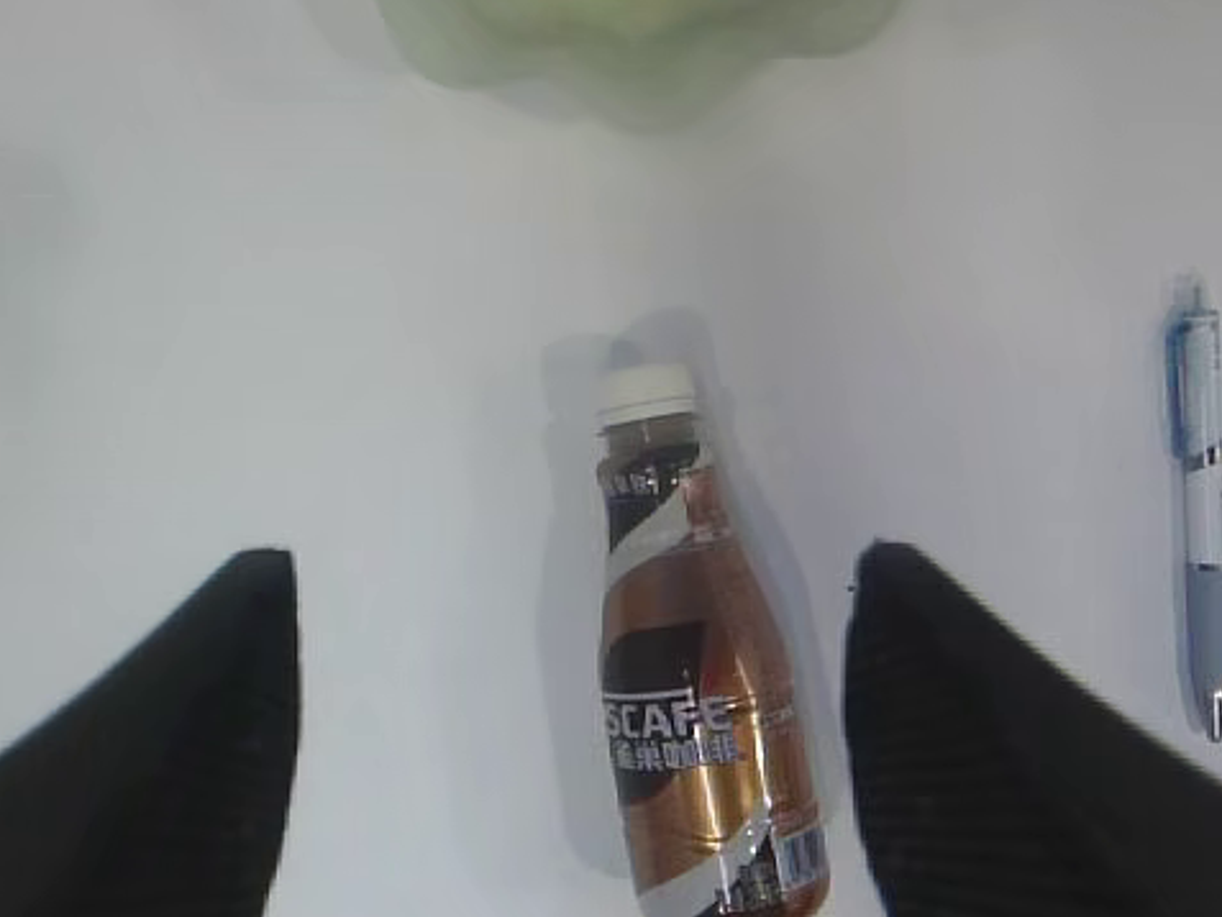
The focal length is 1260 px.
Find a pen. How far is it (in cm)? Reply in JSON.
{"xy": [1195, 344], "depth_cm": 42.1}
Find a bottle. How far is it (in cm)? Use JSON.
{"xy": [710, 754], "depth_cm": 35.6}
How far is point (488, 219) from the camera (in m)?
0.436
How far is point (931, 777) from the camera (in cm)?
9.8
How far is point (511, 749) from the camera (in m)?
0.412
